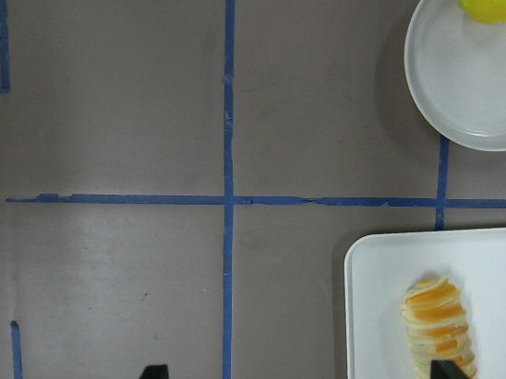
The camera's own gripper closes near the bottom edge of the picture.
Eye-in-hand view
Query: How far left/right must the TCP travel to sit in line with the plate seen at x=504, y=269? Reply in plain English.
Result: Probably 26.1 centimetres right.
Query: How far in front of the end effector tip, along its axis, is the plate seen at x=504, y=269? Reply in plain English.
Result: Estimated 32.5 centimetres.
